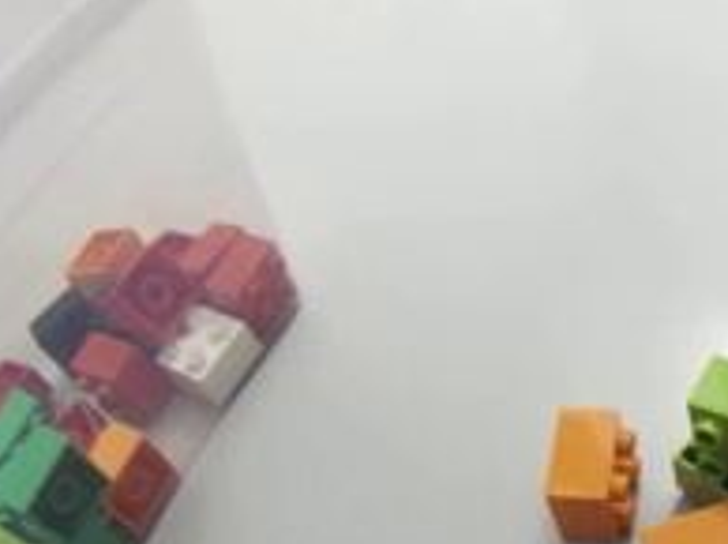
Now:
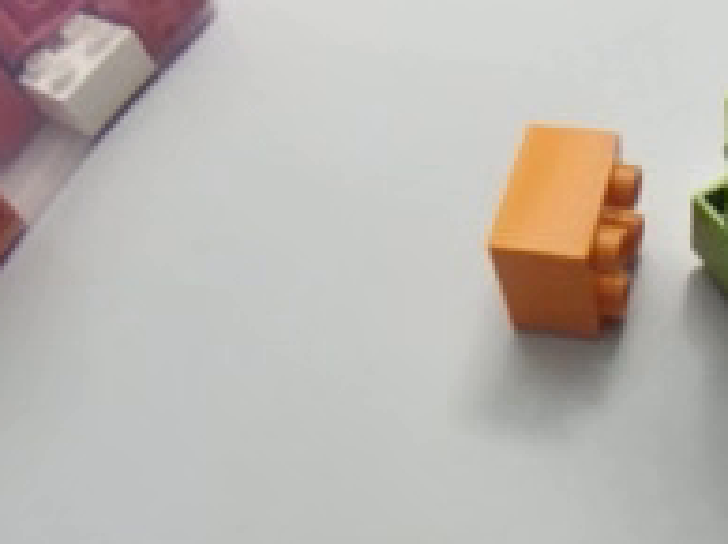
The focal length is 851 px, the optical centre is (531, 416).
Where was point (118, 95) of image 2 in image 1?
[238, 372]
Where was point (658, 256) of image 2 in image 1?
[653, 484]
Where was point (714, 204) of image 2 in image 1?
[688, 459]
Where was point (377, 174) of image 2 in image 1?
[452, 435]
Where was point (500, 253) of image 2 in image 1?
[552, 499]
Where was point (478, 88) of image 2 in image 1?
[515, 363]
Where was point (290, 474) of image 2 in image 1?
out of view
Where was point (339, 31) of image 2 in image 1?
[404, 317]
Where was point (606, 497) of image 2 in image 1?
out of view
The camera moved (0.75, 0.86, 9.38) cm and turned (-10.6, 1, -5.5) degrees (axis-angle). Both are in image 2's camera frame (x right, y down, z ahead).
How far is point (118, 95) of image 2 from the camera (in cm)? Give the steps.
Same point in image 1: (238, 372)
Lens distortion: too large to triangulate
Depth by eye ~ 22.9 cm
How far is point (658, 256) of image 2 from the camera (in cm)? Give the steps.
Same point in image 1: (653, 484)
Lens distortion: small
Without the rotation = (653, 484) rotated by (10.6, -1, 5.5) degrees = (638, 337)
Shift in y = 337 - 256 = 81 px
Pixels from centre = 337 - 416 = -79 px
Depth = (focal length * move down - pixels from centre * move ahead) / shift = (851 * 0.86 - (-79) * 9.38) / 81 = (731.86 - (-741.02)) / 81 = 1472.88 / 81 = 18.2 cm
